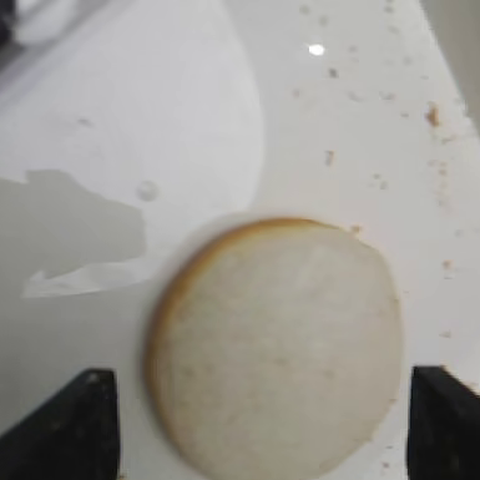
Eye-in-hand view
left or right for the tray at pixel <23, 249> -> left
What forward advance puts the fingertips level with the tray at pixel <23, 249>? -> approximately 5.0 cm
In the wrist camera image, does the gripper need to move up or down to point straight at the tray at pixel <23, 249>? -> up
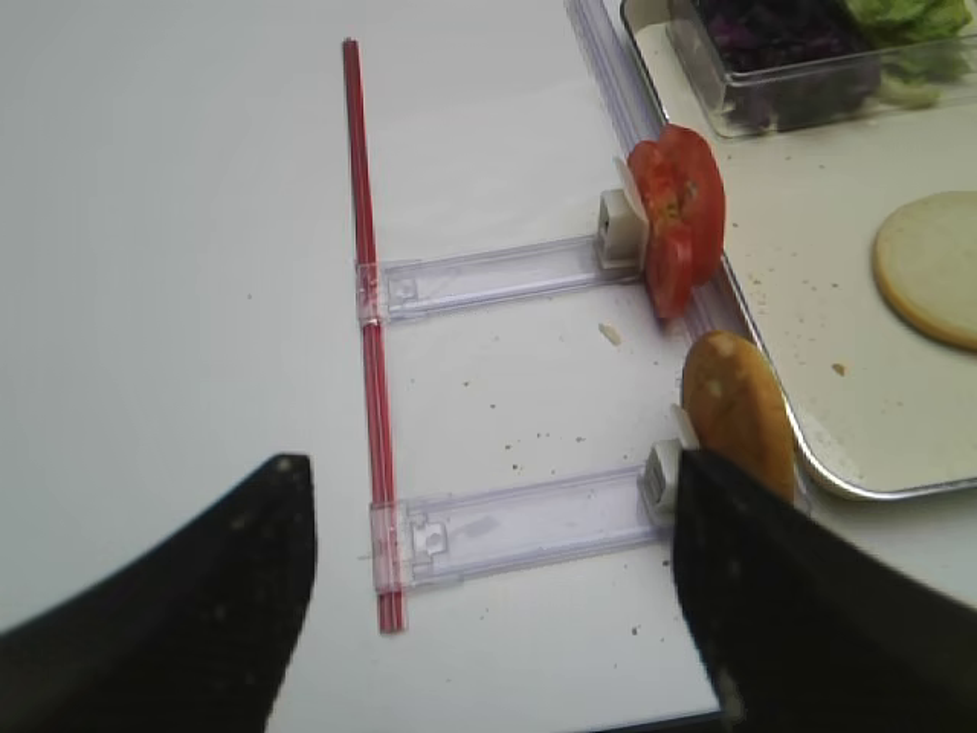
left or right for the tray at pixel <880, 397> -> right
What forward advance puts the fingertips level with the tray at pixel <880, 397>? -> approximately 21.3 cm
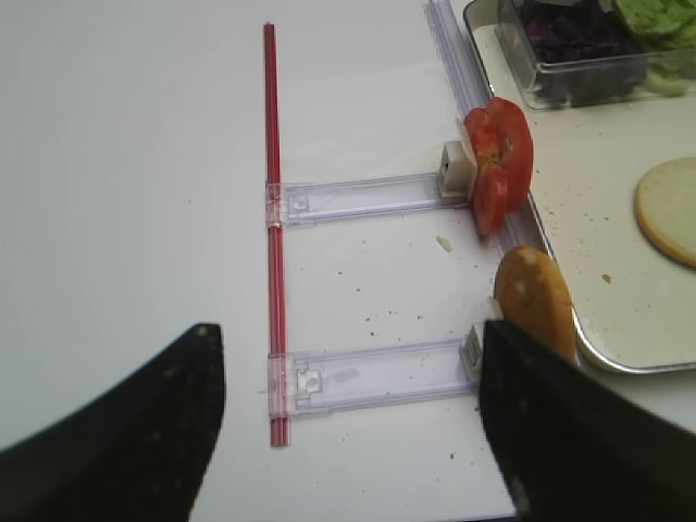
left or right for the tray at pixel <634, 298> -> right
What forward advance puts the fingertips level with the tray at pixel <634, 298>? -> approximately 21.0 cm
